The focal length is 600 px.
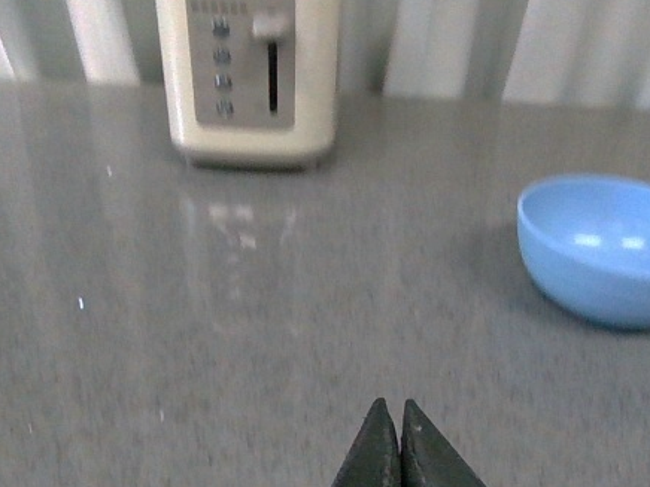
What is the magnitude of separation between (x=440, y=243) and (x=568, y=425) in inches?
7.34

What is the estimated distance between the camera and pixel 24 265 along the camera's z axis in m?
0.402

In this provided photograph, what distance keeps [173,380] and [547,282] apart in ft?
0.739

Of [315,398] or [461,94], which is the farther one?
[461,94]

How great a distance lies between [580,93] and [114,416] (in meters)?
0.734

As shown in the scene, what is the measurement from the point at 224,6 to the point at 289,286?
0.229 m

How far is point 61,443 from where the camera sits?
0.270 m

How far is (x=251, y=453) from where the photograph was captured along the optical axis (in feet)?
0.881

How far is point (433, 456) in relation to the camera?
0.081 metres

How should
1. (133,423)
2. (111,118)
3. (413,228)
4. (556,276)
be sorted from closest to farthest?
(133,423) < (556,276) < (413,228) < (111,118)

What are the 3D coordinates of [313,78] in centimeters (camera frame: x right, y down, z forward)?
(-0.9, -13.5, 50.1)

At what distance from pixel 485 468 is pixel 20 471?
209 mm

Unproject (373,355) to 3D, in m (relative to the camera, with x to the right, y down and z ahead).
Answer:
(0.027, 0.063, 0.333)

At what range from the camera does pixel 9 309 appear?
14.16 inches

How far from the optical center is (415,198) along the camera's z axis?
1.699 ft

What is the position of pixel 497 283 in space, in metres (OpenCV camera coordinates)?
(0.117, 0.028, 0.403)

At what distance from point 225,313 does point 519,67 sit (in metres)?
0.581

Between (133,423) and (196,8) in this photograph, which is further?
(196,8)

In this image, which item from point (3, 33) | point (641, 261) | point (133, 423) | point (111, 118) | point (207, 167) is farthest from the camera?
point (3, 33)

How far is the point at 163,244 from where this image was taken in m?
0.433

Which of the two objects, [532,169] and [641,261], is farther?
[532,169]

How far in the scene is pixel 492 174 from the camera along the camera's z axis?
0.573 meters

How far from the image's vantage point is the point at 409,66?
0.773 meters
